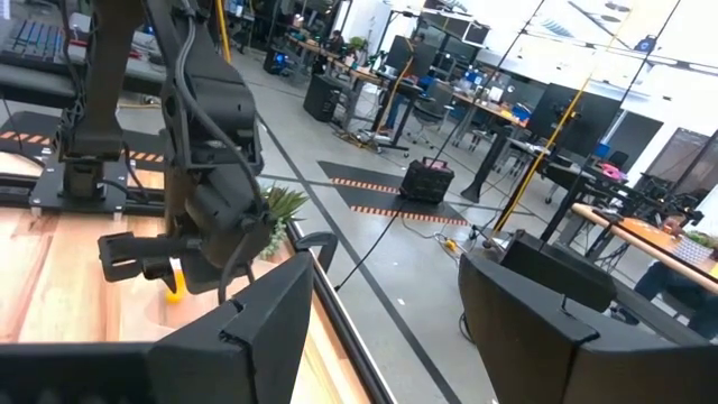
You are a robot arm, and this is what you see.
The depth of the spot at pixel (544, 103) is 2.913 meters.
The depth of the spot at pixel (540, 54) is 4.784 meters.
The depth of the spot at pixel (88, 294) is 0.481 meters.
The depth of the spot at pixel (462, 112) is 5.692 meters.
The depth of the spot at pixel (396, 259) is 2.643 meters.
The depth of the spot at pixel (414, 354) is 1.866 meters.
